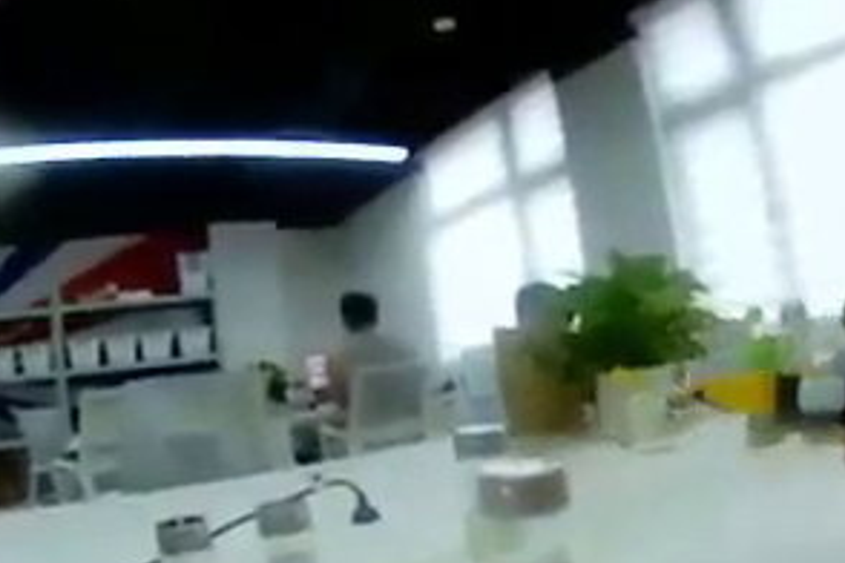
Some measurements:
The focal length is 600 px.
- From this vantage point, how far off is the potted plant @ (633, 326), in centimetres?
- 112.2 centimetres
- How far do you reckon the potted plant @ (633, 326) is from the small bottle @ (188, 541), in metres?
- 0.931 metres
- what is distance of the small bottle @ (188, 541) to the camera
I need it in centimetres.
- 43.0 centimetres
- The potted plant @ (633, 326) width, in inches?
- 10.2 inches
